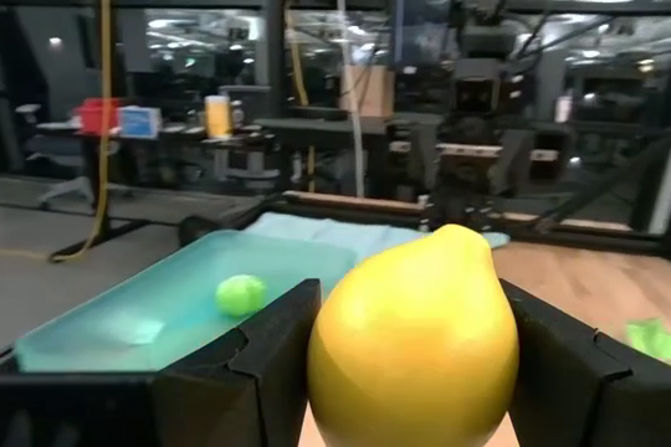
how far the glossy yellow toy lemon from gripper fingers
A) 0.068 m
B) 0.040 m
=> B
